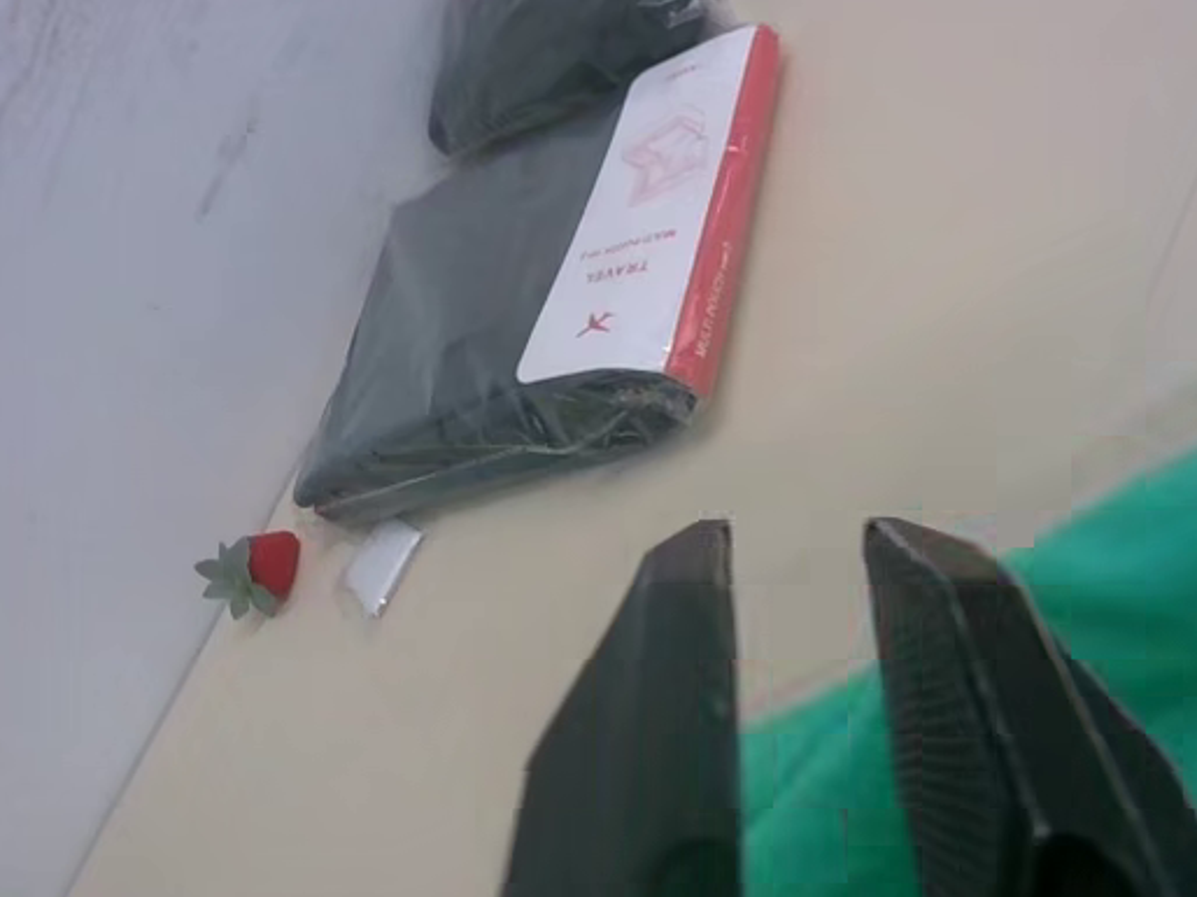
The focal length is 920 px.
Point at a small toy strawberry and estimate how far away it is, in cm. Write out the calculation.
Position in the image: (250, 571)
Edge pixels: (207, 587), (296, 569)
Span in pixels = √((296 − 207)² + (587 − 569)²) = 91 px
Actual span ≈ 4.4 cm
Depth = focal length × actual span ÷ span in pixels = 920 × 4.4 ÷ 91 = 44.5 cm
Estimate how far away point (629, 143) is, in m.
0.340
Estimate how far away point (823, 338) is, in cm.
26.8
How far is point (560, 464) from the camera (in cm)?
31.7
